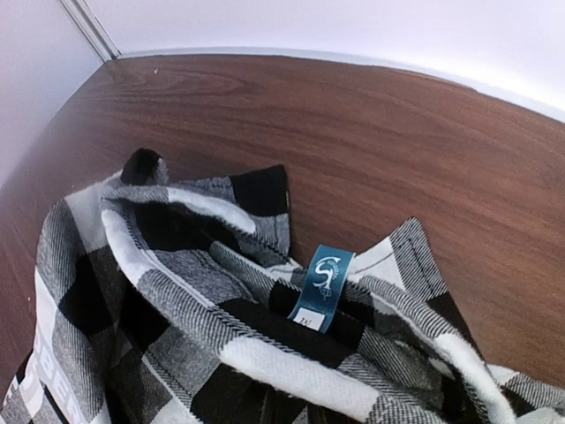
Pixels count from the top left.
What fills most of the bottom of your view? A crumpled checked garment
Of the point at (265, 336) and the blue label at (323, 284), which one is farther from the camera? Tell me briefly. The blue label is farther.
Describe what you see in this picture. A black, white and grey checked garment with a teal label lies crumpled on a dark brown wood-grain surface next to pale walls or panels.
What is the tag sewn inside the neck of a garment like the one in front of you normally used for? It normally shows the brand and the size of the garment.
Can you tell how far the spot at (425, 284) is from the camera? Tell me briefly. Somewhere near 4.5 inches.
